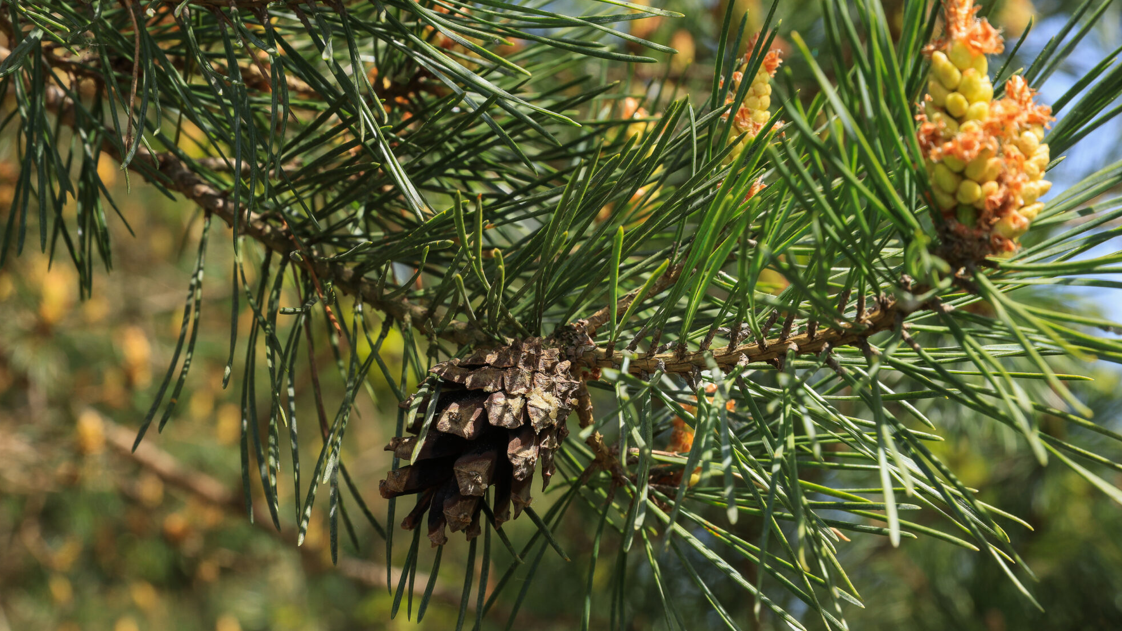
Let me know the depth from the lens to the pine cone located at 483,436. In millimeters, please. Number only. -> 208
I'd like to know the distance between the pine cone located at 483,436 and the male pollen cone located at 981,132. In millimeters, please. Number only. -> 92
